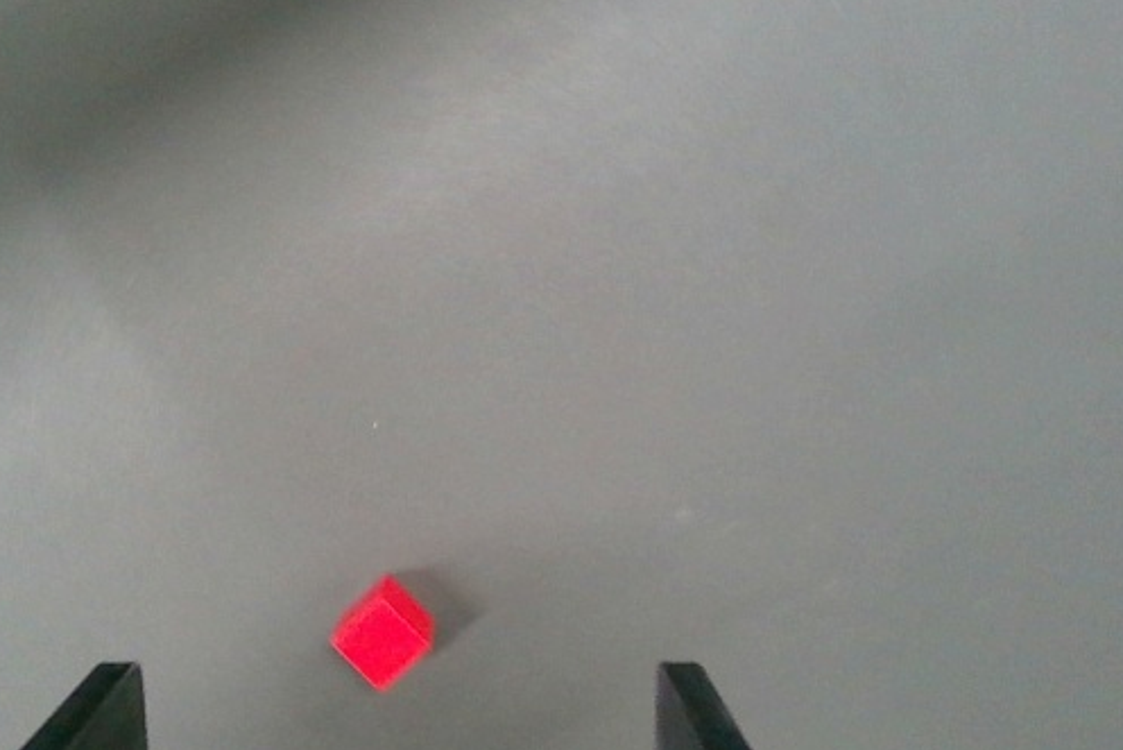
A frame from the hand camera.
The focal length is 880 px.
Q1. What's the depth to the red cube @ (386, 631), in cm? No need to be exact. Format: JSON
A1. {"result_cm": 44}

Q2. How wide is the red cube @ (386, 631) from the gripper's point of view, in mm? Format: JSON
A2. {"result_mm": 45}

